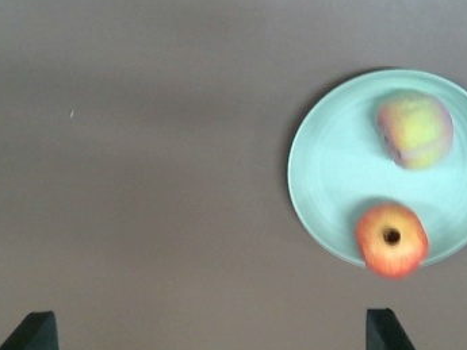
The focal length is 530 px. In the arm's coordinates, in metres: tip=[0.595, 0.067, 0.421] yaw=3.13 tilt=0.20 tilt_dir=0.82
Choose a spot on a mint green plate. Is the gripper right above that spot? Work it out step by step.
Mint green plate: at (341, 169)
Where the gripper would land: (285, 81)
Offset right in the picture ~ 0.063 m
Offset up in the picture ~ -0.097 m
Picture right, in the arm's axes = (cos(yaw), sin(yaw)) = (cos(3.13), sin(3.13)) = (-1.000, 0.012)
Picture up, in the arm's axes = (-sin(yaw), cos(yaw)) = (-0.012, -1.000)
Move = offset right * picture right + offset up * picture up = 0.063 * (-1.000, 0.012) + (-0.097) * (-0.012, -1.000) = (-0.062, 0.098) m
Target = tip + move = (0.595, 0.067) + (-0.062, 0.098) = (0.533, 0.165) m
Distance to move = sqrt((-0.062)**2 + 0.098**2) = 0.116 m
Lined up (within 0.02 m)? 0.116 >= 0.02, so no
